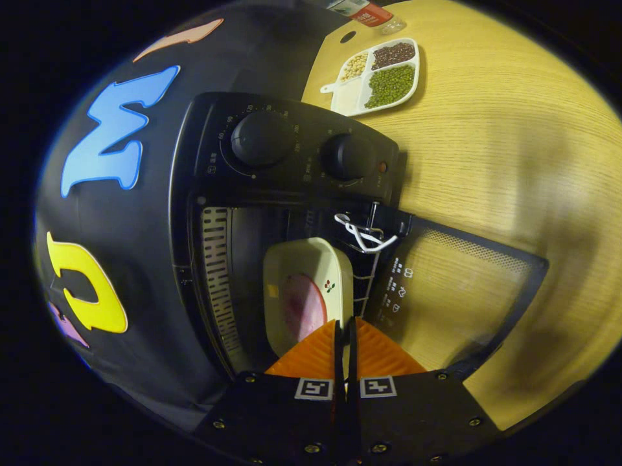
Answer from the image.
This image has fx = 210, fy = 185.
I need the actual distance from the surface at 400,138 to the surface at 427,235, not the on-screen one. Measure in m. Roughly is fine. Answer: My estimate is 0.12 m.
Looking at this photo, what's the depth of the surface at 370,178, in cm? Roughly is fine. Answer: 16 cm, roughly.
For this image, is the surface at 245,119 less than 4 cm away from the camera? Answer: Nope
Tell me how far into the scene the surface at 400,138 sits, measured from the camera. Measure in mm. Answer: It's 182 mm away.
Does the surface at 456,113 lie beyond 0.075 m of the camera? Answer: Yep
